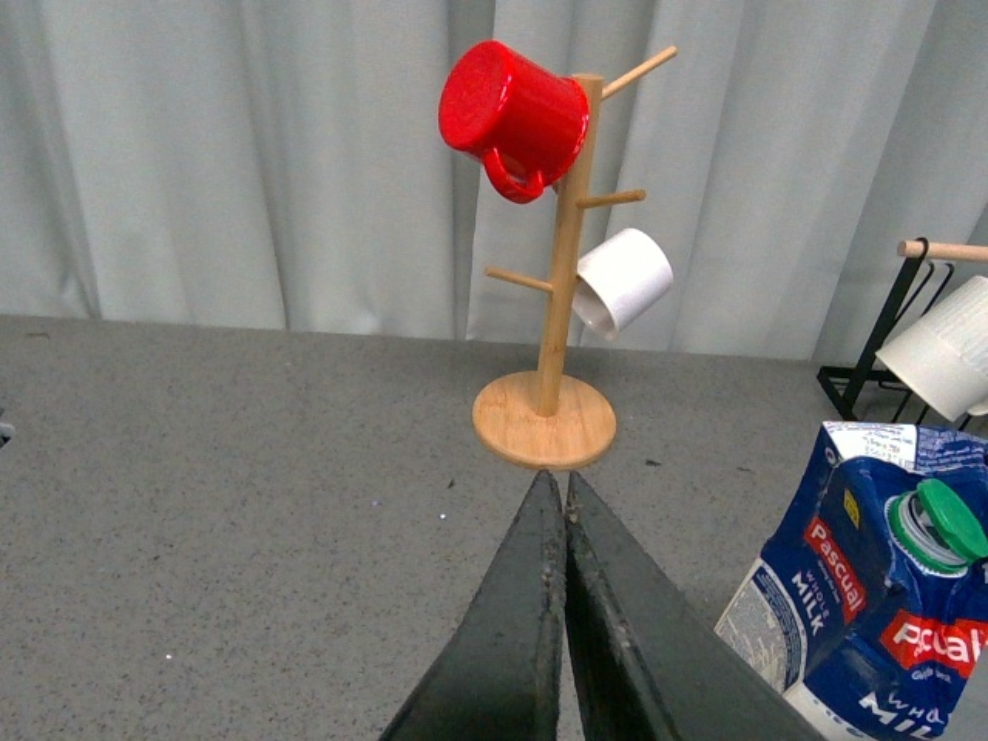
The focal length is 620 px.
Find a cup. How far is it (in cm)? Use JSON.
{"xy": [625, 274], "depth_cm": 47.9}
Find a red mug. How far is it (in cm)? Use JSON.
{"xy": [516, 116], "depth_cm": 35.5}
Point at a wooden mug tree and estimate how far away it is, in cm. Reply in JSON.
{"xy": [541, 417], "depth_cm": 55.5}
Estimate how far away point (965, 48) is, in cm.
52.3
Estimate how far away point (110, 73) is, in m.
0.531
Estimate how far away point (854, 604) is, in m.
0.241
